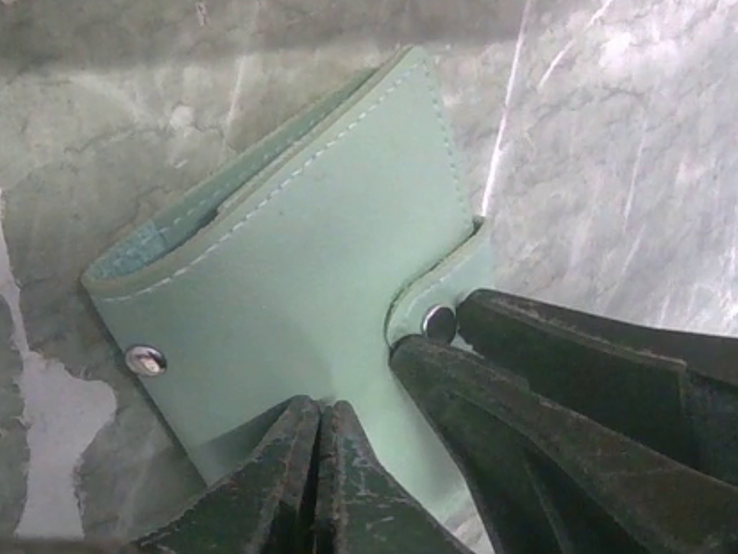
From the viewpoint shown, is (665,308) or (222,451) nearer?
(222,451)

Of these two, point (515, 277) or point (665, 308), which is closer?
point (515, 277)

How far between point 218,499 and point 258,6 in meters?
0.085

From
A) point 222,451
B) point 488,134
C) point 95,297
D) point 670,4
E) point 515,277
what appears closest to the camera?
point 95,297

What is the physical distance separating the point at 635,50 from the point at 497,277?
8.4cm

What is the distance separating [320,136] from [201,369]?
0.046m

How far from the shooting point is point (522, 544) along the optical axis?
0.140m

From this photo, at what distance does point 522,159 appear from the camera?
201 mm

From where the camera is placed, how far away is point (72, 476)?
126 mm

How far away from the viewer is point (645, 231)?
0.260 metres

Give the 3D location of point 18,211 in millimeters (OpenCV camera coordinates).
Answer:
(-51, -9, 112)

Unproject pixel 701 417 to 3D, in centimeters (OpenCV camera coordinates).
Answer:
(5.5, 2.3, 12.7)

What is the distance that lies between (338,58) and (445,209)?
0.038 m

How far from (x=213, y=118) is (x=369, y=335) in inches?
2.03

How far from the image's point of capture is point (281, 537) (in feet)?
0.269

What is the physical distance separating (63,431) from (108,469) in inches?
0.47

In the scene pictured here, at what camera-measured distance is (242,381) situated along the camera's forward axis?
0.449 feet

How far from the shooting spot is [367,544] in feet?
0.257

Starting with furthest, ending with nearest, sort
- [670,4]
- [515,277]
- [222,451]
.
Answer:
[670,4] > [515,277] > [222,451]

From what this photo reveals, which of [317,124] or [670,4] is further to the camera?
[670,4]

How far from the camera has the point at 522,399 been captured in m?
0.133

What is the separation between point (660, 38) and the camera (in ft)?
0.788

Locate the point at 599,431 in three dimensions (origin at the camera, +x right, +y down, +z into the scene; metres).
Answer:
(0.036, 0.024, 0.120)
